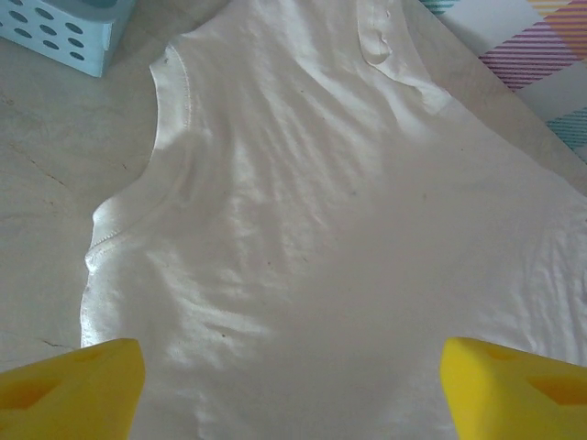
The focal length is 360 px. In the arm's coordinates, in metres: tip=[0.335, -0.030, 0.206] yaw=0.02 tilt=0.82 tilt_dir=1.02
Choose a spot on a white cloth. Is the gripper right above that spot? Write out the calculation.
White cloth: at (325, 220)
Spot straight below the gripper: (157, 321)
Gap right in the image ≈ 0.141 m
Gap up in the image ≈ 0.085 m
Image right, in the arm's axes = (cos(yaw), sin(yaw)) = (cos(0.02), sin(0.02)) = (1.000, 0.020)
Image up, in the arm's axes = (-sin(yaw), cos(yaw)) = (-0.020, 1.000)
Move = gap right × image right + gap up × image up = 0.141 × (1.000, 0.020) + 0.085 × (-0.020, 1.000) = (0.139, 0.088) m
Goal = tip + move = (0.335, -0.030) + (0.139, 0.088) = (0.474, 0.058) m
Distance to move = √(0.139² + 0.088²) = 0.165 m
Lined up (within 0.02 m)? 0.165 ≥ 0.02, so no
